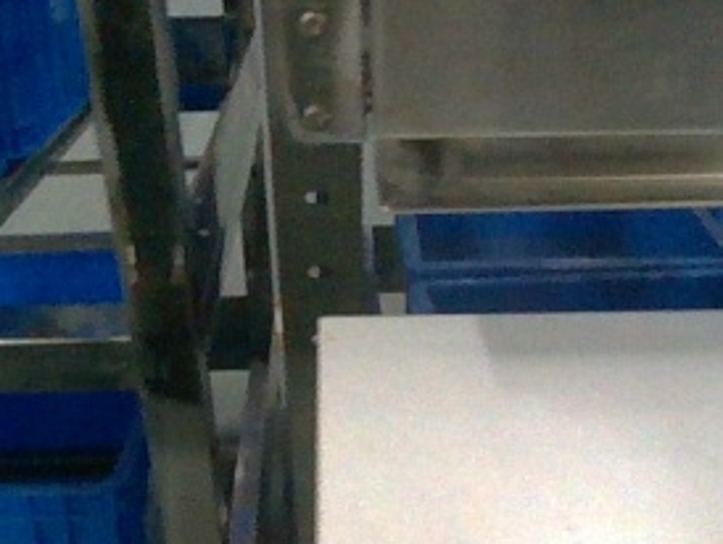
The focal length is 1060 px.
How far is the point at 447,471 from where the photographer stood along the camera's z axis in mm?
434

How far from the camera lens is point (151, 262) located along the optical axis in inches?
23.19

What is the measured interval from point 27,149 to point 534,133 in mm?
601

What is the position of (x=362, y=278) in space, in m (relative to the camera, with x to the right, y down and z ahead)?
(0.001, 0.005, 0.626)

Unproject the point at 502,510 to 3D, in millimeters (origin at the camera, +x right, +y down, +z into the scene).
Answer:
(57, 96, 416)

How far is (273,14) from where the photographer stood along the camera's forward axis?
20.84 inches

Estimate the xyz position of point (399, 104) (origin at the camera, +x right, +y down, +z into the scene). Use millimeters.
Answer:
(15, -65, 421)

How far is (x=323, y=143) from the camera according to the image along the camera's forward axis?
0.58 m

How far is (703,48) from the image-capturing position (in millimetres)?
410

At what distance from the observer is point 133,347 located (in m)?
0.62

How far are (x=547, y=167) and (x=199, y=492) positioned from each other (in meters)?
0.35

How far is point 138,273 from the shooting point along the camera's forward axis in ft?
1.95

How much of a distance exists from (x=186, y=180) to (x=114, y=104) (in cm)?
7.0

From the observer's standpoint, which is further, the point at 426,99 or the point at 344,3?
the point at 344,3

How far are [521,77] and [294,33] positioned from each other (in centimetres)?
15.9

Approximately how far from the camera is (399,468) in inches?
17.15

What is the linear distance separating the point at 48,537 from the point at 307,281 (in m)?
0.40

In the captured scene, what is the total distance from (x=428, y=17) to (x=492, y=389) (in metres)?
0.17

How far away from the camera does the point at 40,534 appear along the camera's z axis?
0.87m
